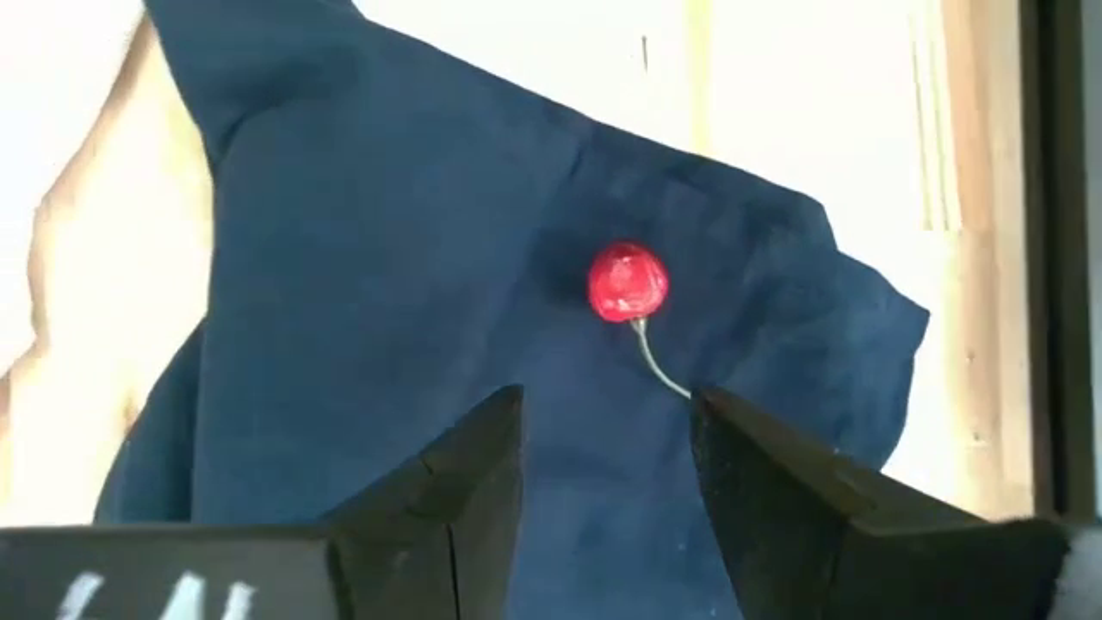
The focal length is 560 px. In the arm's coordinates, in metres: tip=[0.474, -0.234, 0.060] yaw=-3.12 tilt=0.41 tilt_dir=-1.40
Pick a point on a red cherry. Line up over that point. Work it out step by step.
Red cherry: at (629, 281)
Where the gripper would land: (610, 380)
Offset right in the image: about 0.005 m
Offset up in the image: about 0.027 m
Image right, in the arm's axes = (cos(yaw), sin(yaw)) = (cos(-3.12), sin(-3.12)) = (-1.000, -0.022)
Image up, in the arm's axes = (-sin(yaw), cos(yaw)) = (0.022, -1.000)
Move = offset right * image right + offset up * image up = 0.005 * (-1.000, -0.022) + 0.027 * (0.022, -1.000) = (-0.004, -0.027) m
Goal = tip + move = (0.474, -0.234) + (-0.004, -0.027) = (0.470, -0.261) m
Length of the move = sqrt((-0.004)^2 + (-0.027)^2) = 0.027 m
Lined up to begin with (within 0.02 m)? 0.027 >= 0.02, so no
